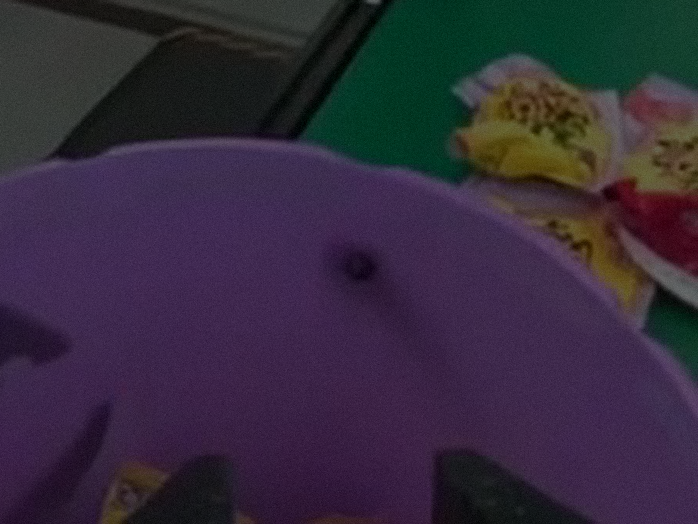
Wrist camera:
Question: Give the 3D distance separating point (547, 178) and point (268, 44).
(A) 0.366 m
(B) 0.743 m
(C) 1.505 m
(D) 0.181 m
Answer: C

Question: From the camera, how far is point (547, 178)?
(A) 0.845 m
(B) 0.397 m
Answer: B

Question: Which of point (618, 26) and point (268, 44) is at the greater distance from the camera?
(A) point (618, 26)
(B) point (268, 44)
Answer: B

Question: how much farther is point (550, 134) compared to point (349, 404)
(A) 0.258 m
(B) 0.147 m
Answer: B

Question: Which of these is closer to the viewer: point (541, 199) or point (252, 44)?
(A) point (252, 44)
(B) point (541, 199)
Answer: B

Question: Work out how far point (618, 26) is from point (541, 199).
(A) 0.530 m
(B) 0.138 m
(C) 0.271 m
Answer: B

